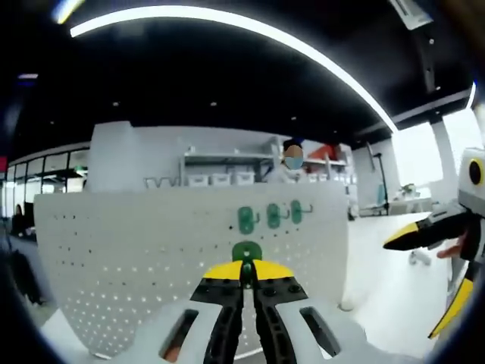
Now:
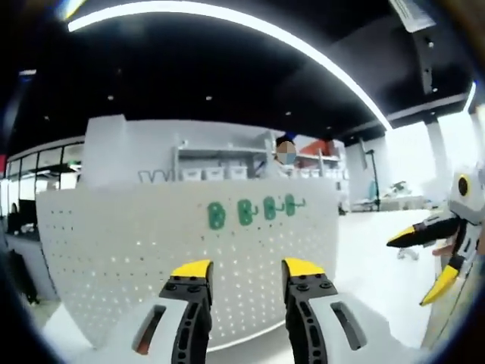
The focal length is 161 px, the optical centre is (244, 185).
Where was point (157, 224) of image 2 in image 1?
[152, 231]
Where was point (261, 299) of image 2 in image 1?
hidden
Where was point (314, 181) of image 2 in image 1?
[321, 186]
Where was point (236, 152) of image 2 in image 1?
[242, 158]
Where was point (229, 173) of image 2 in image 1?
[236, 179]
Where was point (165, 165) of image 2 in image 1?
[171, 172]
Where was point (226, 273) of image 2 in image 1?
hidden
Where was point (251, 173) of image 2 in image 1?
[259, 179]
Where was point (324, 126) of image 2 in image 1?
[331, 130]
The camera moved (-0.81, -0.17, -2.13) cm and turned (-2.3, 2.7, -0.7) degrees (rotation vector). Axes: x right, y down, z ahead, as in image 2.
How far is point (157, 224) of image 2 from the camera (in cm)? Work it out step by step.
Same point in image 1: (152, 231)
Lens distortion: too large to triangulate
Depth ≈ 20.8 cm
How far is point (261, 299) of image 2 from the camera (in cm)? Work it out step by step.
Same point in image 1: hidden, so can't triangulate
Depth ≈ 27.2 cm
